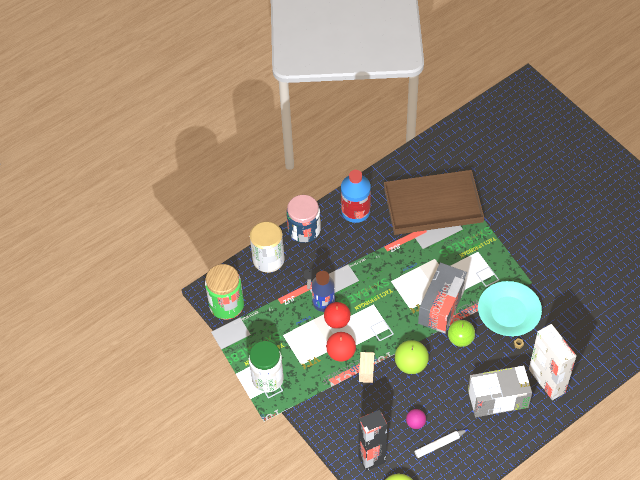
Tell me if the plate @ (509, 308) is nearer to the camera than 1 meter.
1. No
2. Yes
-> 1.
What distance separates the ball @ (416, 419) from the camera?
1. 0.91 meters
2. 2.79 meters
3. 1.60 meters
4. 0.52 meters
-> 2.
Which one is more in the foreground, the spot at (97, 255) or the can @ (267, 246)?
1. the spot at (97, 255)
2. the can @ (267, 246)
-> 2.
